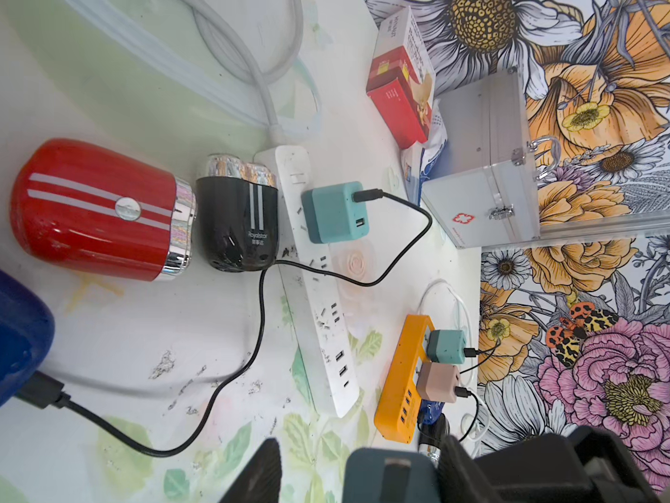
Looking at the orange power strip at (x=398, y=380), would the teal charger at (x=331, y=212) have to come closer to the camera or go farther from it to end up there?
Farther

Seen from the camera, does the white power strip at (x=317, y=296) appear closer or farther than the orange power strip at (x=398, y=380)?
Closer

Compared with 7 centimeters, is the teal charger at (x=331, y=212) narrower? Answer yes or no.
Yes

